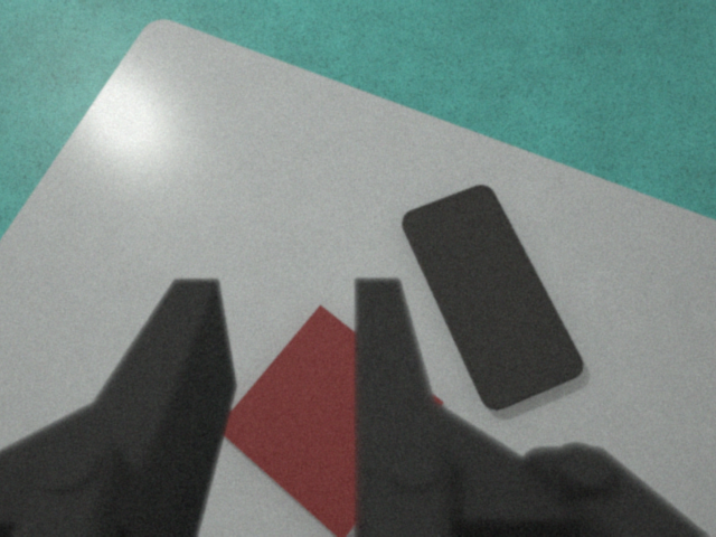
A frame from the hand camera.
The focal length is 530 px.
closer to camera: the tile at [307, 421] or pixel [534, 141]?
tile at [307, 421]
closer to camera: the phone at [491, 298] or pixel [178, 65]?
phone at [491, 298]
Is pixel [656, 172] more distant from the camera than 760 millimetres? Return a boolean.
False
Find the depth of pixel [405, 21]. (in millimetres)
435
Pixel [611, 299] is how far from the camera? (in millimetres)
363
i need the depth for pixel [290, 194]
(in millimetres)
389
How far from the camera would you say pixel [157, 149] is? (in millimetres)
400
